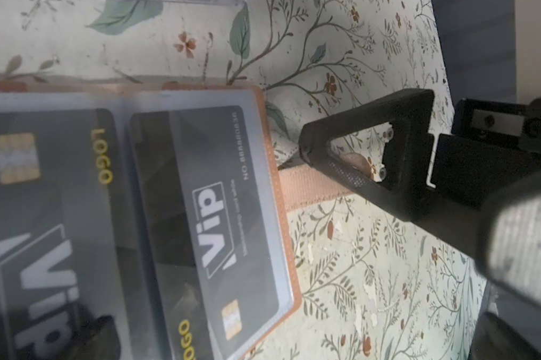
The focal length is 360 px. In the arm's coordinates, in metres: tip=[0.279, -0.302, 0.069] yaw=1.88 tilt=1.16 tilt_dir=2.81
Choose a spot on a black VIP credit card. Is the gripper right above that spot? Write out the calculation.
Black VIP credit card: at (193, 157)
Going straight down, the gripper lands at: (186, 325)
Gap right in the image ≈ -0.004 m
Gap up in the image ≈ 0.053 m
Image right, in the arm's axes = (cos(yaw), sin(yaw)) = (cos(1.88), sin(1.88)) = (-0.304, 0.953)
Image up, in the arm's axes = (-sin(yaw), cos(yaw)) = (-0.953, -0.304)
Move = gap right · image right + gap up · image up = -0.004 · (-0.304, 0.953) + 0.053 · (-0.953, -0.304) = (-0.049, -0.020) m
Target = tip + move = (0.279, -0.302) + (-0.049, -0.020) = (0.230, -0.322) m
Length of the move = √((-0.049)² + (-0.020)²) = 0.053 m
Lined up (within 0.02 m)? 0.053 ≥ 0.02, so no
